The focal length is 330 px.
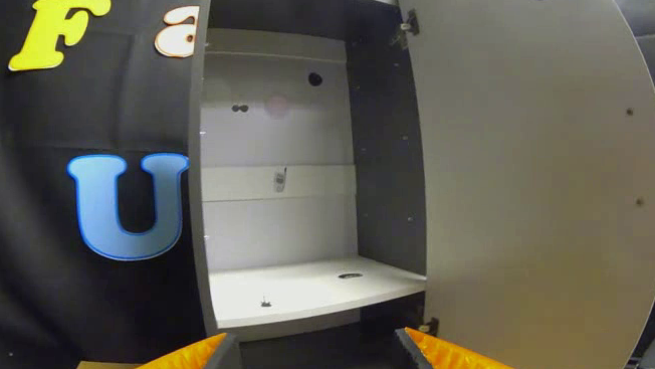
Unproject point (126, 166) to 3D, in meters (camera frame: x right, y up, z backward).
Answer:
(-0.473, 0.049, -0.650)

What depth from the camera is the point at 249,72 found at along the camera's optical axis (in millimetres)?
646

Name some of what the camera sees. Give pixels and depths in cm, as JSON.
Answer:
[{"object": "tall grey cabinet", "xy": [281, 149], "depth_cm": 66.6}]

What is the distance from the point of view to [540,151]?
307mm

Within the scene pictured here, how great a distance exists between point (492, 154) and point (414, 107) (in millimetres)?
185

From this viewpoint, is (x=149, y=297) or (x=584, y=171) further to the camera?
(x=149, y=297)

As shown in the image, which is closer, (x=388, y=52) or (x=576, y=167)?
(x=576, y=167)

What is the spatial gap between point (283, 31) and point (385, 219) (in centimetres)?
52.7

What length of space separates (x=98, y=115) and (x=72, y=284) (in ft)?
1.545

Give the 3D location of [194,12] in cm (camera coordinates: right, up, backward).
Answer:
(-38.2, 57.5, -75.9)

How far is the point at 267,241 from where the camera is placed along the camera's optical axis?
642 mm

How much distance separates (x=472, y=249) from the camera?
40.3 centimetres

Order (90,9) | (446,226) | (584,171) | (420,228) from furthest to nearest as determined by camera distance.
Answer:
(90,9) → (420,228) → (446,226) → (584,171)

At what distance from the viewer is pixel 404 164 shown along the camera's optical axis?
554 mm

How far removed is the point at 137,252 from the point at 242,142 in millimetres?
392

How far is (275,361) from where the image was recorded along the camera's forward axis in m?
0.522

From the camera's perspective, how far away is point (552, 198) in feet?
0.971

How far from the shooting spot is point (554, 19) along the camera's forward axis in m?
0.251
